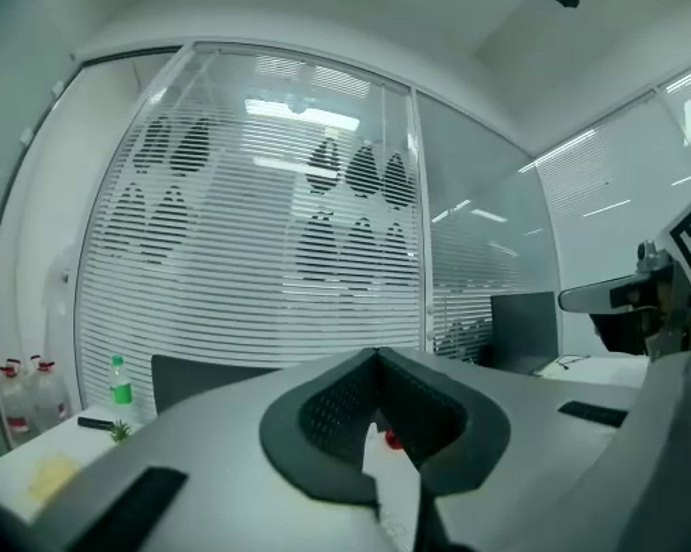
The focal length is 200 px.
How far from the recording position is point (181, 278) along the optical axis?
1.831 feet

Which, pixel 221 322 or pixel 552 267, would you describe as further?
pixel 552 267

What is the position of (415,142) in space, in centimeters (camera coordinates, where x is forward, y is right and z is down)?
(77.3, 30.8, -60.5)

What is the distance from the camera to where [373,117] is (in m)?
0.76

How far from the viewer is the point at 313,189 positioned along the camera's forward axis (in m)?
0.69

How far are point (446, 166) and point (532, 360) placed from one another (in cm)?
98.1

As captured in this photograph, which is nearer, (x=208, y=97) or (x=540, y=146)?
(x=208, y=97)

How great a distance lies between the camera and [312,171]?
2.268ft

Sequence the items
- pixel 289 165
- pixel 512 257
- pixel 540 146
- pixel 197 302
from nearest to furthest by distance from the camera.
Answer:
pixel 197 302 → pixel 289 165 → pixel 512 257 → pixel 540 146

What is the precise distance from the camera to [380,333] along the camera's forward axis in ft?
2.27

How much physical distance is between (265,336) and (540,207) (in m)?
1.83

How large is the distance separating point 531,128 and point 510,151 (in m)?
0.55

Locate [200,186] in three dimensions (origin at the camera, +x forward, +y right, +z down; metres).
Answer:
(0.587, -0.496, -0.283)

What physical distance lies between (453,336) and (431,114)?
3.664 ft

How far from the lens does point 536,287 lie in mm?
946

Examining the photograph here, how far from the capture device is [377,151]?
761 mm

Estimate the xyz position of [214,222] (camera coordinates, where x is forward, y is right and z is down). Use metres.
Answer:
(0.599, -0.426, -0.161)

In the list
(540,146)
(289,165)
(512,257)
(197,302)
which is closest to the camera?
(197,302)

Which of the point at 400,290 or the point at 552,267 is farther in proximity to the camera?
the point at 552,267

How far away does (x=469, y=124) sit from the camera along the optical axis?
3.006ft

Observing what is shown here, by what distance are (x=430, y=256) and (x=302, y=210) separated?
1.608 ft

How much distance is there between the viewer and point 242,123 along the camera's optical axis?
2.040 feet

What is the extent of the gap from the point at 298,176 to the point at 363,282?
44.5 centimetres
